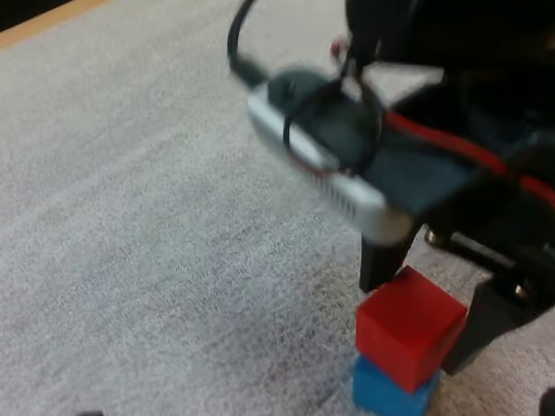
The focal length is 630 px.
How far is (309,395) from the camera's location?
13.90 inches

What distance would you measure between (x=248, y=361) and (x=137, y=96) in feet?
0.984

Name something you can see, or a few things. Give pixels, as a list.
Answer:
- red cube (411, 325)

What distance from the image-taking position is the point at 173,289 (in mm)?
420

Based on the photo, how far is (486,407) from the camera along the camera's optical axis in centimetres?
34.0

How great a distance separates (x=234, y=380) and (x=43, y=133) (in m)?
0.314

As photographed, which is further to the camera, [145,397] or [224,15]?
[224,15]

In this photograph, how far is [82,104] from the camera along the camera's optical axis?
23.07 inches

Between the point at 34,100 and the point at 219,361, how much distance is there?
359mm

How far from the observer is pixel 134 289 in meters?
0.425

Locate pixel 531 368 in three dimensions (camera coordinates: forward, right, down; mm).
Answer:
(348, 141, 89)

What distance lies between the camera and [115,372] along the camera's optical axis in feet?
1.274

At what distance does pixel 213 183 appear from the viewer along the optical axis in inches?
18.83

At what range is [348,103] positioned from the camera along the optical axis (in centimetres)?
23.9

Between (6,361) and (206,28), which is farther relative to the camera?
(206,28)

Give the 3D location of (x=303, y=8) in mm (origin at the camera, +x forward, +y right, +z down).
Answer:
(651, 27, -206)

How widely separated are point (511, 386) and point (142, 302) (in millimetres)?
232
